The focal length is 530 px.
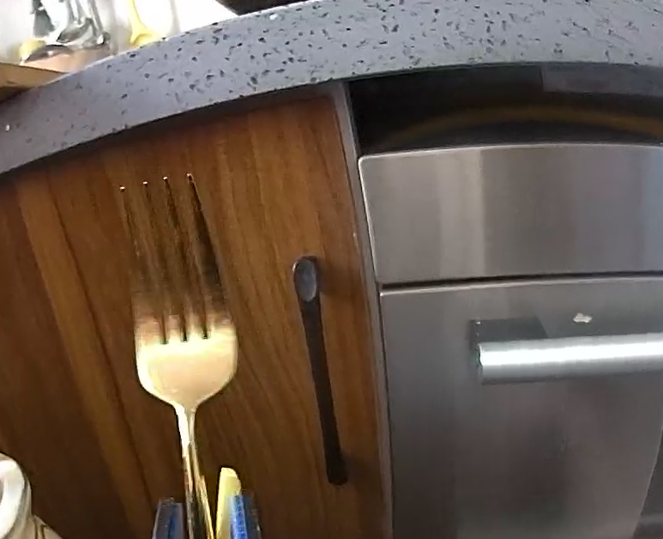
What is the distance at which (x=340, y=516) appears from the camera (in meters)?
0.352

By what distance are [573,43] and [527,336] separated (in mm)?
157

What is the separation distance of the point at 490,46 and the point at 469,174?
0.073m

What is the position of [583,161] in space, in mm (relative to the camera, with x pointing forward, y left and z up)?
(271, -143, 66)

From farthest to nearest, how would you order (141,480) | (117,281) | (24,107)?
1. (141,480)
2. (117,281)
3. (24,107)

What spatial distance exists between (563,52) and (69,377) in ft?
1.240

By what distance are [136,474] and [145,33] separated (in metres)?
0.700

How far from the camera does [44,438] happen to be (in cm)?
36.6

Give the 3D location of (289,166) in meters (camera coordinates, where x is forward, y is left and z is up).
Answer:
(0.290, 0.021, 0.058)

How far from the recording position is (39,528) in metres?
0.123

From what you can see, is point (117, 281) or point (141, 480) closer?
point (117, 281)

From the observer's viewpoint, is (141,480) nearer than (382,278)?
No

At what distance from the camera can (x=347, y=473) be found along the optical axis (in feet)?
1.117

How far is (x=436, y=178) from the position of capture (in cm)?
28.4

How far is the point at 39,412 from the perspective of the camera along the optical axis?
0.360 m

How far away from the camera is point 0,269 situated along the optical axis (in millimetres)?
325

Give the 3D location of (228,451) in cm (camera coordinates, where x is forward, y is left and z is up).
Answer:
(34.8, 7.0, -12.7)

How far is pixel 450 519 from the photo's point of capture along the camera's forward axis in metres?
0.344

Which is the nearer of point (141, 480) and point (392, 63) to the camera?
point (392, 63)

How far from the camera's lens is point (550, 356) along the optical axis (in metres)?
0.260

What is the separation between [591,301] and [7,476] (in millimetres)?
305

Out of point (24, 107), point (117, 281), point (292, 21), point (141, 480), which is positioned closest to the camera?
point (292, 21)

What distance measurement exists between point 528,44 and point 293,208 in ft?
0.519
